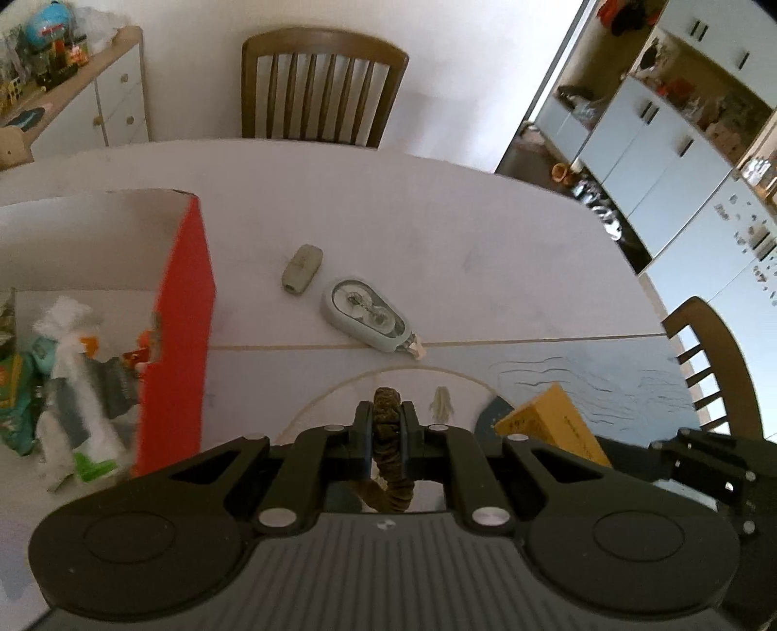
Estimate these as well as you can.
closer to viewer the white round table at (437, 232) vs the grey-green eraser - the grey-green eraser
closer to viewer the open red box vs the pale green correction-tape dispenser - the open red box
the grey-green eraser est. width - 3 cm
